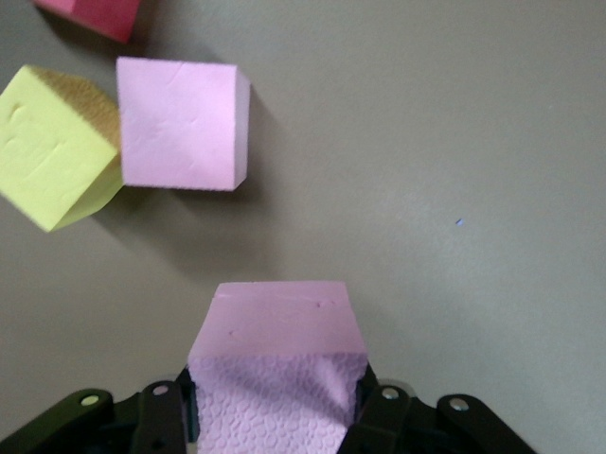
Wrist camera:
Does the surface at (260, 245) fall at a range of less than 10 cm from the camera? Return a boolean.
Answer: False
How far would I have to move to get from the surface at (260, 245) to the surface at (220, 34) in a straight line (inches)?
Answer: 5.6 in
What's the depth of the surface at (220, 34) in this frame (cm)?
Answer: 22.9 cm
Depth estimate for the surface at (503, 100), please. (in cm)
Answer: 24.6 cm
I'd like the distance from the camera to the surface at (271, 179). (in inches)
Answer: 10.0 in
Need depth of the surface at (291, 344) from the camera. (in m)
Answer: 0.124 m
